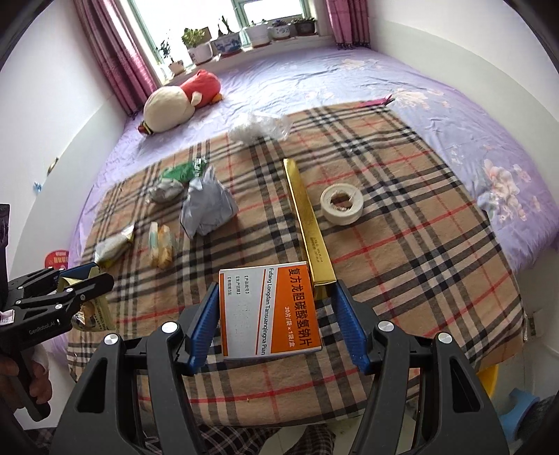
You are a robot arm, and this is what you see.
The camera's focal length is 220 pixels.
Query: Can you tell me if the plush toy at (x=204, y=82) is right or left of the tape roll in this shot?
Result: left
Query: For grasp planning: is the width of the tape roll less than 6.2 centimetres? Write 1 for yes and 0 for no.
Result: 1
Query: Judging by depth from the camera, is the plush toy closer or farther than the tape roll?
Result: farther
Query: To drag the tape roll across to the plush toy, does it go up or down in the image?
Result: up
